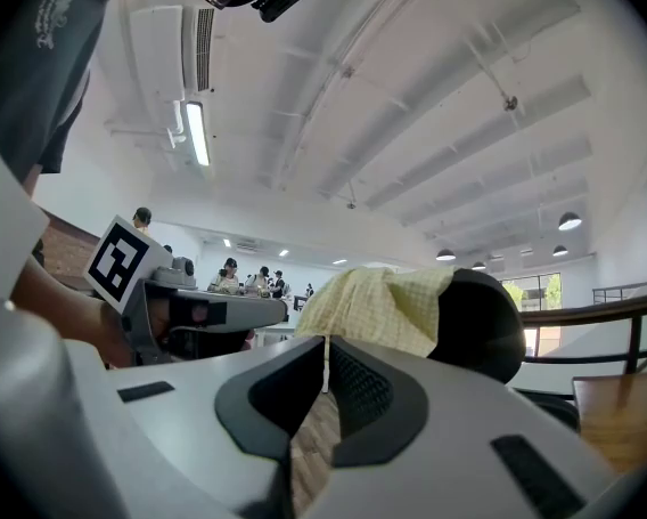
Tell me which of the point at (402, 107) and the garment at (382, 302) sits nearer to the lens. The garment at (382, 302) sits closer.
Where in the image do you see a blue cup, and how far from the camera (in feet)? This photo doesn't show any blue cup.
